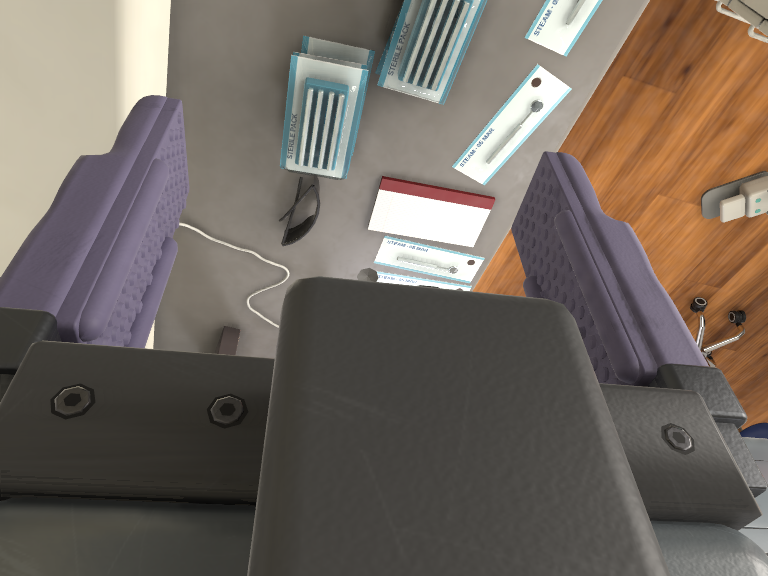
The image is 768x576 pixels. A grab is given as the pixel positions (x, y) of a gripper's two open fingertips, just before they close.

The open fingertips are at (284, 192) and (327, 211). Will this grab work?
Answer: Yes

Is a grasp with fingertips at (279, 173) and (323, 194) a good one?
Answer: No

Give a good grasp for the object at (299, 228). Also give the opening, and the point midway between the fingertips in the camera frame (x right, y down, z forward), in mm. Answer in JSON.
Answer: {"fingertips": [[283, 200], [321, 215]], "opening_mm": 70, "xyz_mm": [-138, -136, 941]}

